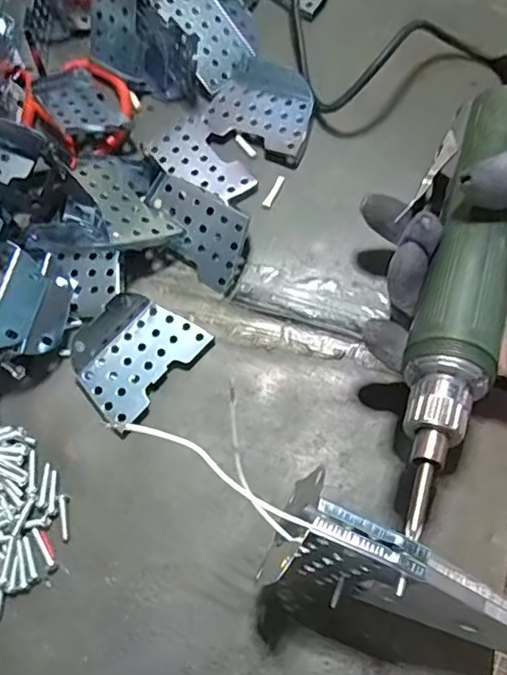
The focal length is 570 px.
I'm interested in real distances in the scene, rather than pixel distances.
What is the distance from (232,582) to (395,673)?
0.277ft

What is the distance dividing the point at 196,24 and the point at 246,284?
0.628 ft

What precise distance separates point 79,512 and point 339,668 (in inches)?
5.75

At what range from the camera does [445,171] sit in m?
0.311

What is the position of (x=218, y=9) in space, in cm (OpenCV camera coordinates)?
(-2.3, -21.8, 41.1)

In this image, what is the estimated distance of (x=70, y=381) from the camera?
1.019 ft

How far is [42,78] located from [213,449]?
0.280 m

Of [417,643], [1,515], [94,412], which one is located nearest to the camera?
[417,643]

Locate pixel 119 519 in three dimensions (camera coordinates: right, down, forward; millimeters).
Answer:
(-68, 92, 279)

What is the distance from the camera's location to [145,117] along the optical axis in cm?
39.3

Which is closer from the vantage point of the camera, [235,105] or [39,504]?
[39,504]

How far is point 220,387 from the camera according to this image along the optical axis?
12.10 inches

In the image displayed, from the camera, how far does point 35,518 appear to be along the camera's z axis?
0.908 feet

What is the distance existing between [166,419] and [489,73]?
316 millimetres

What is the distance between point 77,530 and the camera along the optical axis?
0.907ft

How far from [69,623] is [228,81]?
33.7 centimetres

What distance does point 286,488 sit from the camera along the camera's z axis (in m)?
0.281

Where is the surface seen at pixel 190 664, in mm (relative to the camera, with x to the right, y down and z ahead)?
(-29, 150, 246)

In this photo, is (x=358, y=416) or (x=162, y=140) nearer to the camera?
(x=358, y=416)

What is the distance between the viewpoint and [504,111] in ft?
1.024

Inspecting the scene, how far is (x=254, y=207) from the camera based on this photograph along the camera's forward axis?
359mm

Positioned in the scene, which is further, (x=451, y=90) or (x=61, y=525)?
(x=451, y=90)

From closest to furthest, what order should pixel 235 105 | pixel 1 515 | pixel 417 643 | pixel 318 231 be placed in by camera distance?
1. pixel 417 643
2. pixel 1 515
3. pixel 318 231
4. pixel 235 105
